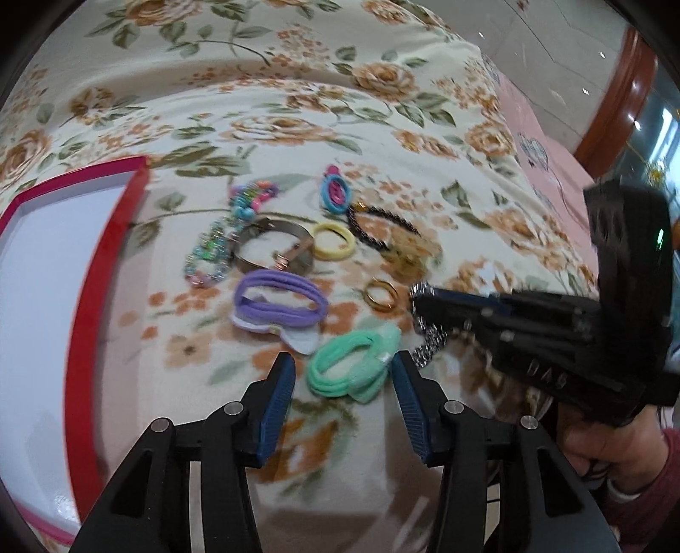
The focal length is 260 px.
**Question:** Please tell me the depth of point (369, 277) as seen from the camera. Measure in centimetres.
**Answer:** The depth is 17.3 centimetres.

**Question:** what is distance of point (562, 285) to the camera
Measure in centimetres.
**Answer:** It's 25.7 centimetres away.

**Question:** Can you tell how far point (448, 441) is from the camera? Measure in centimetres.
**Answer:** The depth is 6.6 centimetres.

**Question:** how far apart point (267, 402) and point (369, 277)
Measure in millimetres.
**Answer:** Best guess: 112 millimetres.

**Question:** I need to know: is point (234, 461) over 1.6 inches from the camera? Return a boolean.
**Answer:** True

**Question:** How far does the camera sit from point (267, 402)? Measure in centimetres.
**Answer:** Depth: 8.2 centimetres.

